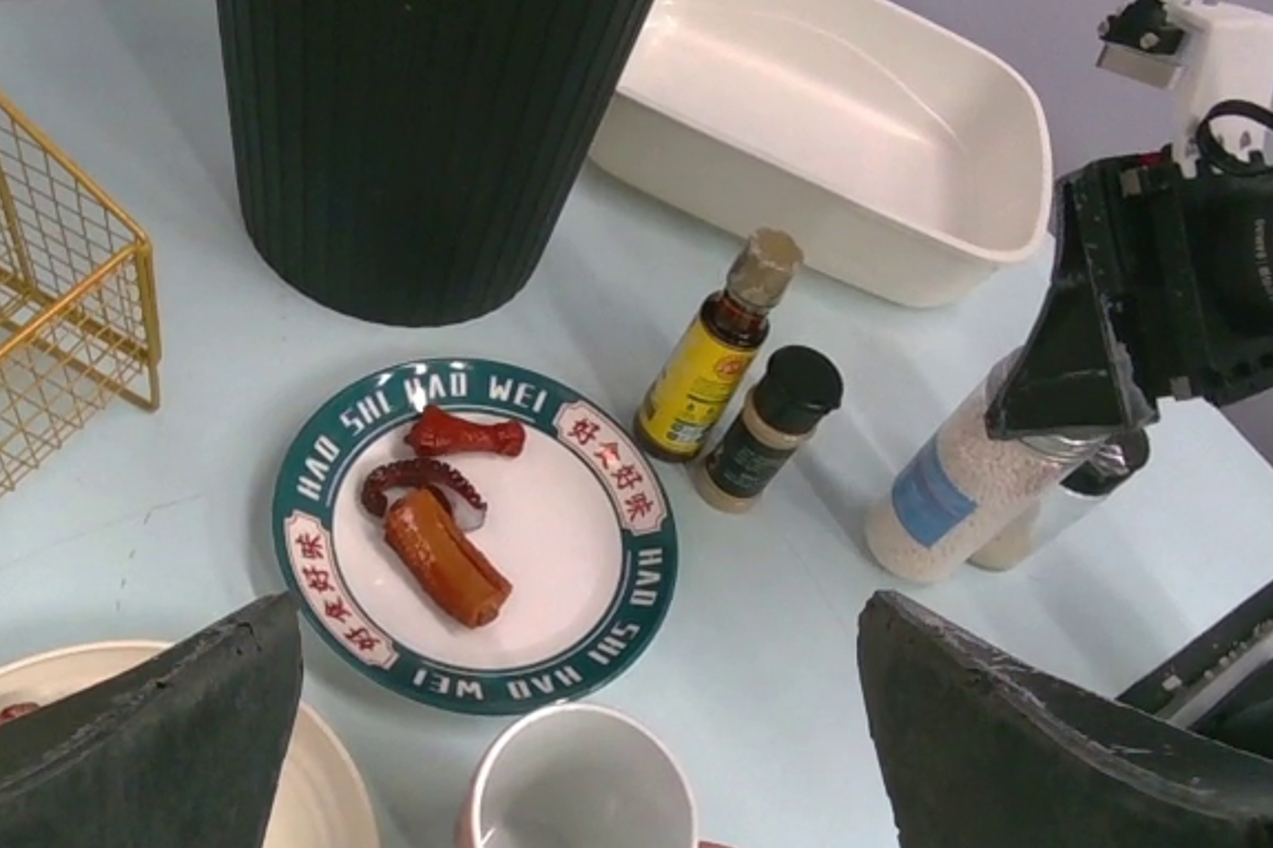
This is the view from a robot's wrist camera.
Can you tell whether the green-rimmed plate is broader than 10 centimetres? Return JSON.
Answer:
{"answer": true}
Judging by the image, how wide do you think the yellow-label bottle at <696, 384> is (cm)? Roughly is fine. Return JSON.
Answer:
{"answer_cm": 4}
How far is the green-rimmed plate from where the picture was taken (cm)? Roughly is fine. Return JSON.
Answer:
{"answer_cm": 50}
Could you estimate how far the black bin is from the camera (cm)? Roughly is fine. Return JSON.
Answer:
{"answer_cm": 40}
